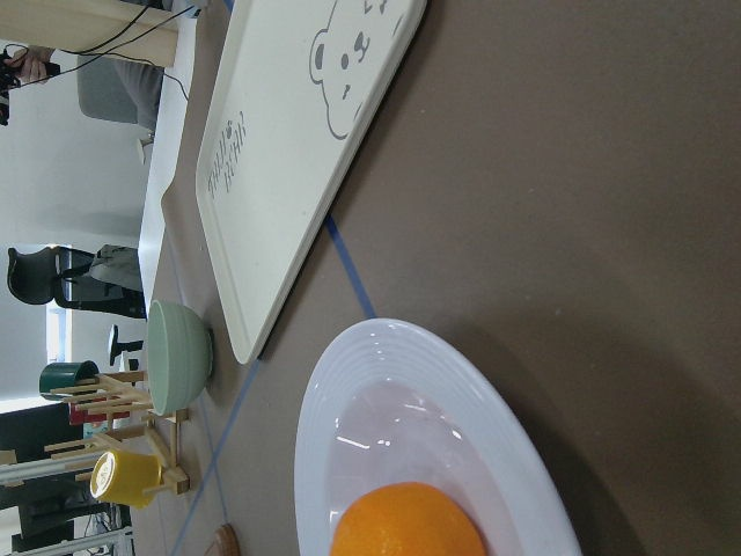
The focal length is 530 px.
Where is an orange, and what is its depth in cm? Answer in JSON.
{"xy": [405, 518], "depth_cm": 22.6}
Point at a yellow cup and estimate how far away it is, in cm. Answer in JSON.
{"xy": [122, 477], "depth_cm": 72.9}
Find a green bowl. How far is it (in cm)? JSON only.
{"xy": [178, 338], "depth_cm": 58.6}
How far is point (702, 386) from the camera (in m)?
0.161
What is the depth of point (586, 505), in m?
0.196
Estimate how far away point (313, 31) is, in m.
0.381
